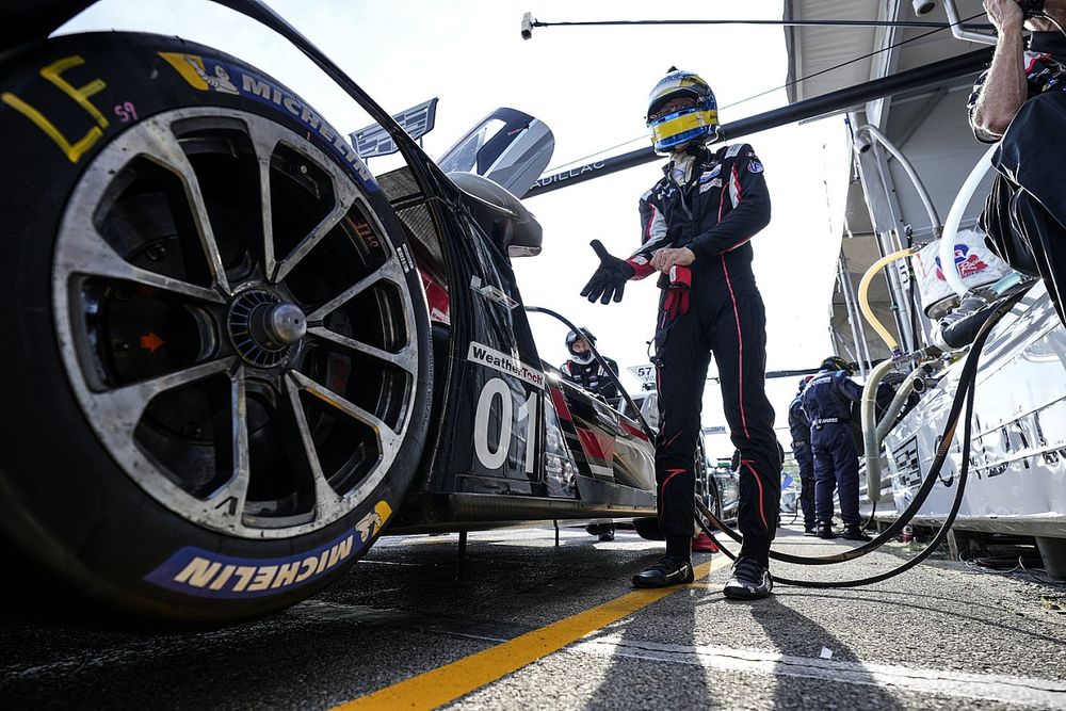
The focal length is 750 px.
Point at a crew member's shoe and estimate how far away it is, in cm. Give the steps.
Pixel: (665, 572)
Edge pixels: (633, 581), (691, 567)
Span in the image = √((691 − 633)² + (581 − 567)²) = 60 px
Physical span ≈ 19.1 cm
Depth = focal length × physical span / span in the image = 750 × 19.1 / 60 = 238.8 cm
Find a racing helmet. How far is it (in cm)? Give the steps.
Pixel: (683, 117)
Edge pixels: (669, 151), (692, 73)
Span in the image = √((692 − 669)² + (151 − 73)²) = 81 px
Physical span ≈ 30.7 cm
Depth = focal length × physical span / span in the image = 750 × 30.7 / 81 = 284.3 cm
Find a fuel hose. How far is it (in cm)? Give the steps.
Pixel: (923, 490)
Edge pixels: (798, 583), (1022, 292)
Span in the image = √((1022 − 798)² + (583 − 292)²) = 367 px
Physical span ≈ 118.7 cm
Depth = focal length × physical span / span in the image = 750 × 118.7 / 367 = 242.6 cm
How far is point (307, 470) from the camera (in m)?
1.351
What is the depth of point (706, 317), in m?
2.590
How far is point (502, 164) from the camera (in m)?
2.733
